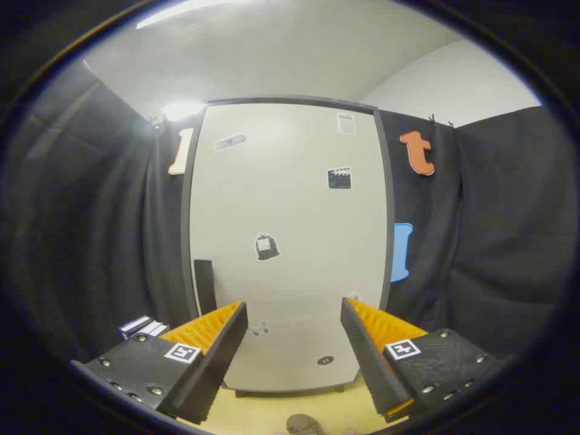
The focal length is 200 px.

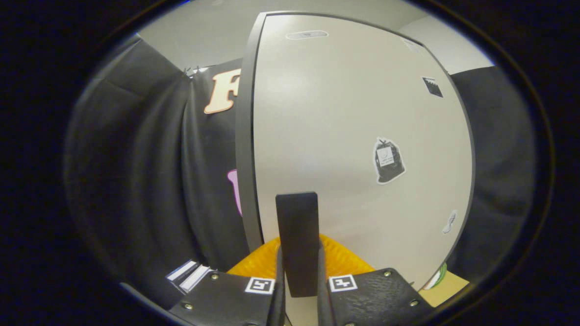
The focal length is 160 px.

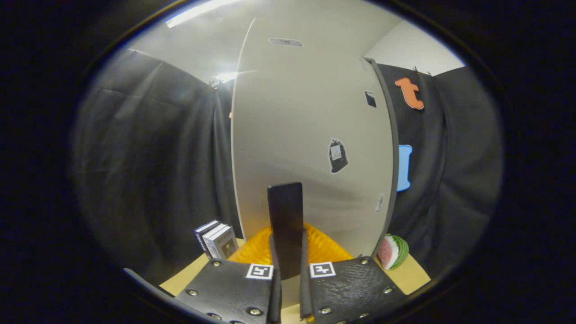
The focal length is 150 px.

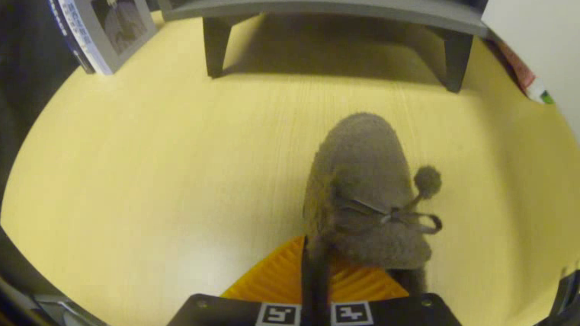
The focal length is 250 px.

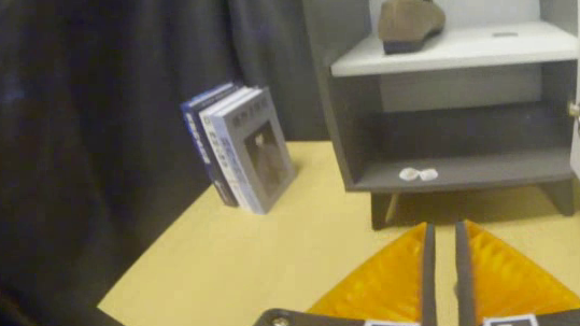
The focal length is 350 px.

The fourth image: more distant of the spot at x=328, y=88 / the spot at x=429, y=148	the spot at x=328, y=88
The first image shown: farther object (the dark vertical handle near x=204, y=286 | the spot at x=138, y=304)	the spot at x=138, y=304
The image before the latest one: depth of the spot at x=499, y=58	28 cm
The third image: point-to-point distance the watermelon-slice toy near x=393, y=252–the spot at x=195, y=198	112 cm
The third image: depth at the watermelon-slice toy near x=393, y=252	44 cm
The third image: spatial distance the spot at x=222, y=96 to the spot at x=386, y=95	113 cm
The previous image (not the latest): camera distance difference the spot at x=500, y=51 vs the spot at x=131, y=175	5 cm
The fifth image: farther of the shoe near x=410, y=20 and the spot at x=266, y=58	the spot at x=266, y=58
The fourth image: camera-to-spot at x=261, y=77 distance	29 cm
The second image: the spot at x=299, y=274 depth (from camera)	10 cm
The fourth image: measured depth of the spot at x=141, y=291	17 cm
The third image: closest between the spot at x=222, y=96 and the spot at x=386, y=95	the spot at x=386, y=95
